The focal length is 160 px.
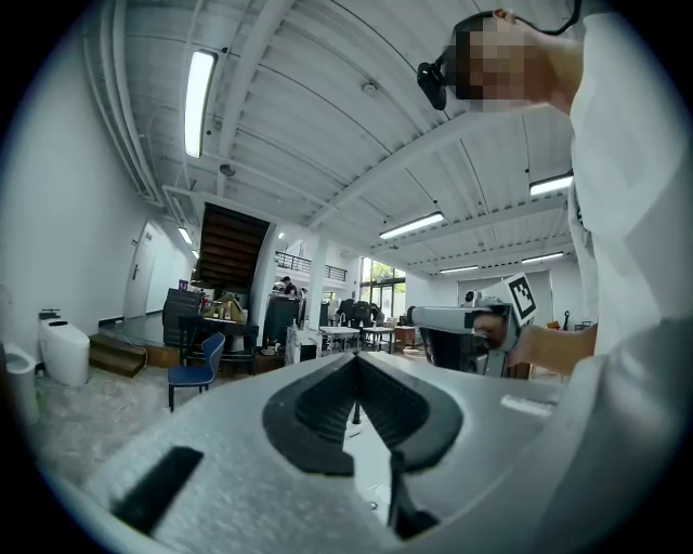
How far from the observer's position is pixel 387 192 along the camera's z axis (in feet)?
7.371

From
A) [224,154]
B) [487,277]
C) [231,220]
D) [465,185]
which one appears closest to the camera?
[224,154]

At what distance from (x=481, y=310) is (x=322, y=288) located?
3128 mm

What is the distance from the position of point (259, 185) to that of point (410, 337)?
533.0cm

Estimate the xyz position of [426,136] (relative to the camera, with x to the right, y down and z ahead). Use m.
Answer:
(0.776, -1.393, 1.265)

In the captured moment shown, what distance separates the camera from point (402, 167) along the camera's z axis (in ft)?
5.200

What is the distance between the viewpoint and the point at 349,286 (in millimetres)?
5801

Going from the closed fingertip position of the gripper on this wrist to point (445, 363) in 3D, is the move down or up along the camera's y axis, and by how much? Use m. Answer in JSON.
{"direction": "down", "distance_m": 0.079}

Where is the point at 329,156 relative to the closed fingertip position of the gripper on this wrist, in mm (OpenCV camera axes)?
(-243, -1478, 1597)

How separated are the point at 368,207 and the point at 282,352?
2935 millimetres

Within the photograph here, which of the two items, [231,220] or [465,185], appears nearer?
[465,185]

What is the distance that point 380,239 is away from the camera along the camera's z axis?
12.695 feet

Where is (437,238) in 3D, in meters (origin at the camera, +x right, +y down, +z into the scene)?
(1.813, -0.731, 3.055)

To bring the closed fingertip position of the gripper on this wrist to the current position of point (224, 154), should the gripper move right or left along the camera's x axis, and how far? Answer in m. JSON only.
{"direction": "left", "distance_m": 1.460}

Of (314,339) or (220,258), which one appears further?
(220,258)

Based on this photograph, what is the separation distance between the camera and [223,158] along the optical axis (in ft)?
4.558

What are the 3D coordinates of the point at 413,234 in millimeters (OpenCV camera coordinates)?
(1408, -885, 3408)

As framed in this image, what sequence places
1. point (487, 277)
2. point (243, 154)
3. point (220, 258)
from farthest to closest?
point (487, 277), point (220, 258), point (243, 154)

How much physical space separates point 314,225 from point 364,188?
54.65 inches

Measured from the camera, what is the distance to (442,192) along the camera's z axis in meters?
2.043

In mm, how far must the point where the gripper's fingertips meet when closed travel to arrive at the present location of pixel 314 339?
2618

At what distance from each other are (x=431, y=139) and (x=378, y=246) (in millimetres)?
3083

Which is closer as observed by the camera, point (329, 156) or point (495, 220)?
point (329, 156)

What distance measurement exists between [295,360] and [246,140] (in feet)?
9.852

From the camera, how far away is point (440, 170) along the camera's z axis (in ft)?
5.510

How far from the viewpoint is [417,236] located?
3.358m

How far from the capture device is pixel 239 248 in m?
3.241
